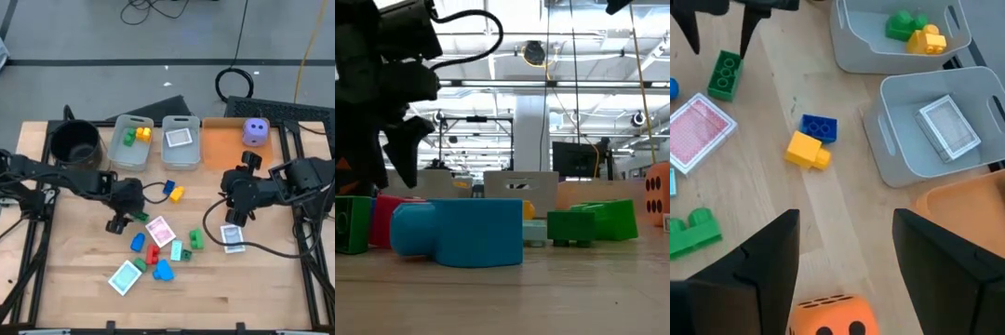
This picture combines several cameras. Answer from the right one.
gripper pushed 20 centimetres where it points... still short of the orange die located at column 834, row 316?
No.
